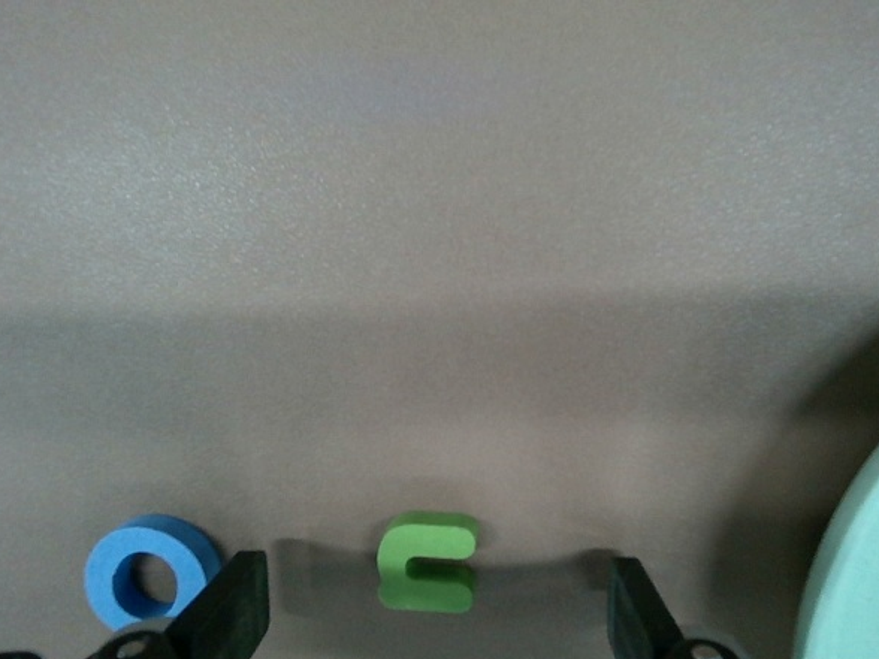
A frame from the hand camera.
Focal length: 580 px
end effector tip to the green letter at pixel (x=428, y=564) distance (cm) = 2.0
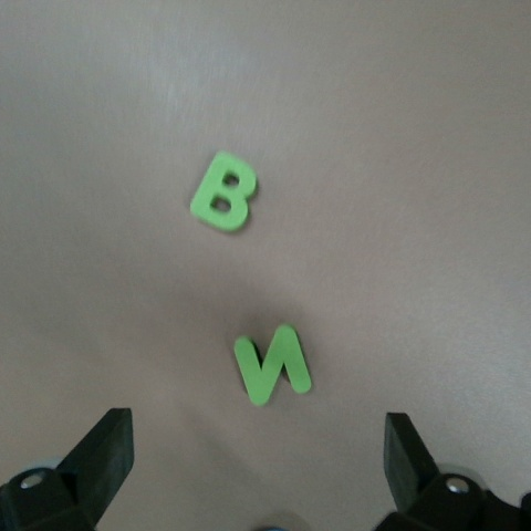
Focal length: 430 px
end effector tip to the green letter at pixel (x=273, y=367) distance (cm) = 3.7
